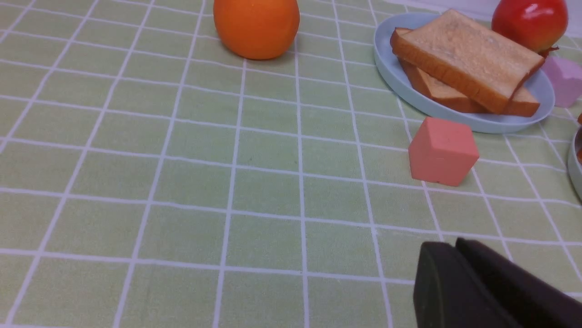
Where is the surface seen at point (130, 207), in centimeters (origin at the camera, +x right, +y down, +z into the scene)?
(-9.4, 2.2, 23.8)

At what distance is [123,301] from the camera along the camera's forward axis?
201 millimetres

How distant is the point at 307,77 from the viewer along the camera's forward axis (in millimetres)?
368

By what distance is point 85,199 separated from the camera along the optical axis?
236 mm

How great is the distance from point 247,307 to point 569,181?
0.963 ft

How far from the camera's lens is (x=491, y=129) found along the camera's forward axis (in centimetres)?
35.7

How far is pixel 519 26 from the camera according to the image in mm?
437

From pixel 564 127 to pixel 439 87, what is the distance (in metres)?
0.141

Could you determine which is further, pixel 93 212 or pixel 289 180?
pixel 289 180

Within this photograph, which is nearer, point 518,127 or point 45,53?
point 45,53

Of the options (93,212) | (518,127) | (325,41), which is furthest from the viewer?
(325,41)

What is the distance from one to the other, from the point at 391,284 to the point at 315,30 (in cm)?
28.6

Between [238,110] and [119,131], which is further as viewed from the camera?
[238,110]

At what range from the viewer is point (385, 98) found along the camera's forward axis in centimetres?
37.0

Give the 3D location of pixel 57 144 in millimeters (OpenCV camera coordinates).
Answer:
(-148, -16, 259)

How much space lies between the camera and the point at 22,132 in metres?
0.259

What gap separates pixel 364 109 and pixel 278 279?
183mm

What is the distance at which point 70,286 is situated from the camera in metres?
0.201

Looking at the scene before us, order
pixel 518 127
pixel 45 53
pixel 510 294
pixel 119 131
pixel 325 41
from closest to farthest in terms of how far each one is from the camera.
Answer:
1. pixel 510 294
2. pixel 119 131
3. pixel 45 53
4. pixel 518 127
5. pixel 325 41

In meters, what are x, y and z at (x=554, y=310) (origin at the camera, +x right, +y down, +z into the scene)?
(0.050, 0.027, 0.079)

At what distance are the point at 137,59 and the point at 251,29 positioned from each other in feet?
0.311

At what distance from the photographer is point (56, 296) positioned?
196 millimetres

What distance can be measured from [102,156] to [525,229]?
0.960 feet
